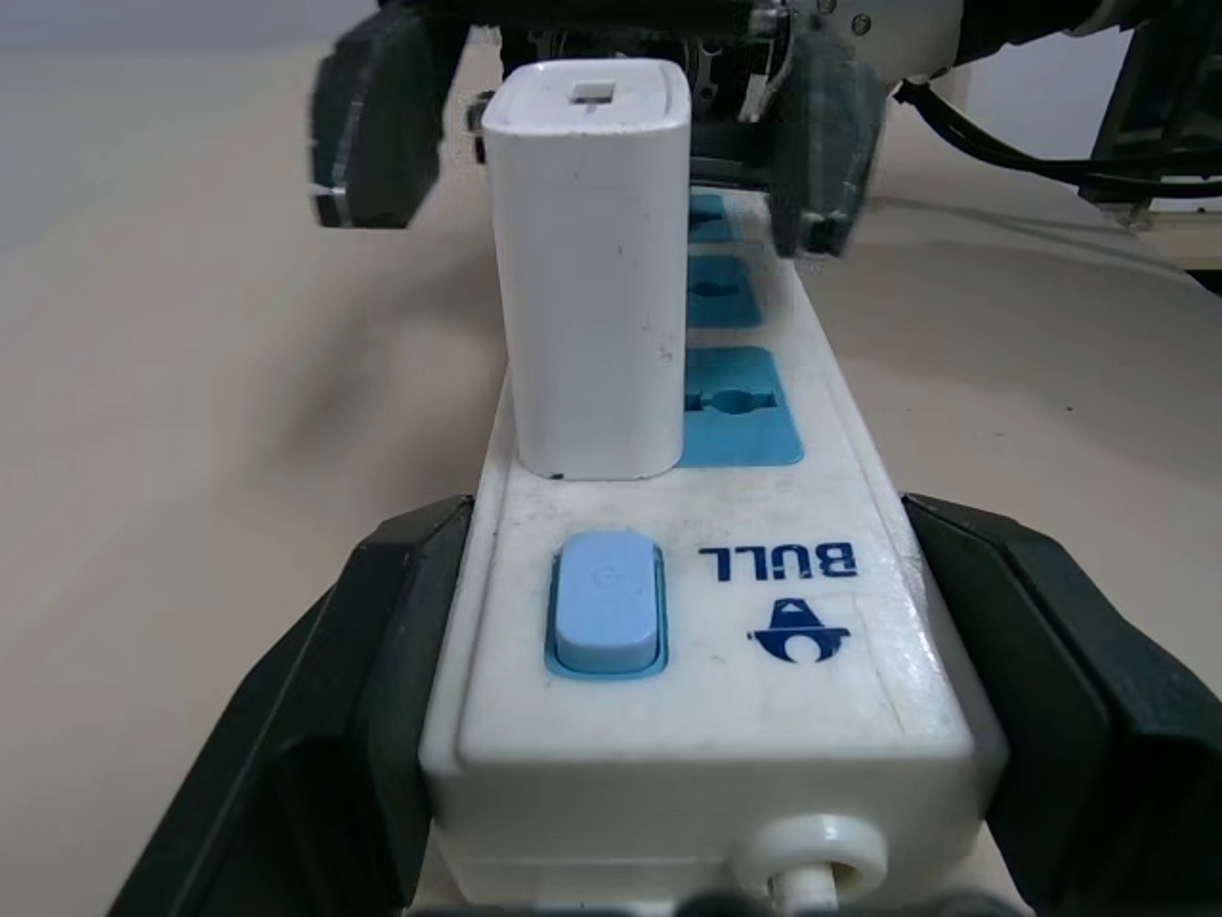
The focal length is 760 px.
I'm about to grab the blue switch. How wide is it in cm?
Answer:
1.1 cm
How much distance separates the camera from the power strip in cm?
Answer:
8.4 cm
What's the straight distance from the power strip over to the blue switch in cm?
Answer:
1.9 cm
